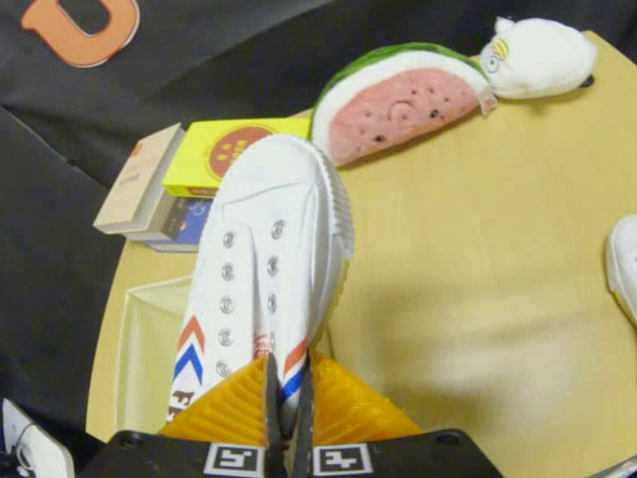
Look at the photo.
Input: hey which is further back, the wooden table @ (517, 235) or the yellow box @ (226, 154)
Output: The yellow box is farther.
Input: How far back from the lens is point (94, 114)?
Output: It's 76.9 centimetres away.
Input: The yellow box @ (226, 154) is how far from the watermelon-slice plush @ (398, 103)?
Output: About 31.6 centimetres.
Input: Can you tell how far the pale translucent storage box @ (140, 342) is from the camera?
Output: Maybe 35.7 centimetres.
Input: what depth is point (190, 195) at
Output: Close to 59.7 centimetres.
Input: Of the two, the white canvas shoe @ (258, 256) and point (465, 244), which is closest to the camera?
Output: The nearer one is the white canvas shoe @ (258, 256).
